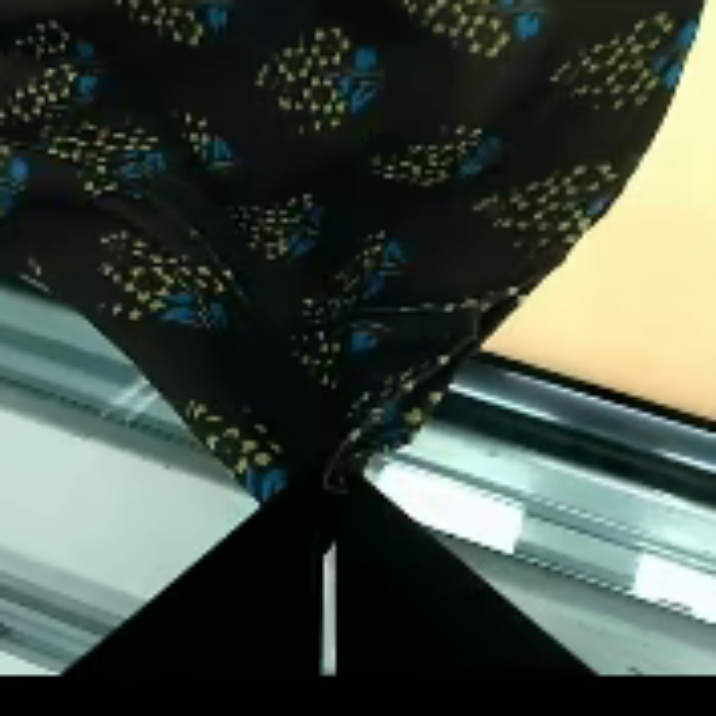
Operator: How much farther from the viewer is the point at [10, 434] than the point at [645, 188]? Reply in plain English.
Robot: Looks like 89 millimeters.
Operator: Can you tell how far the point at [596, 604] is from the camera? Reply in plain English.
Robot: Looks like 315 millimeters.
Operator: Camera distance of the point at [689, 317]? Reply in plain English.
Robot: Maybe 281 millimeters.
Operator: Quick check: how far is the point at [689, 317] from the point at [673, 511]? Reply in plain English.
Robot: approx 64 millimeters
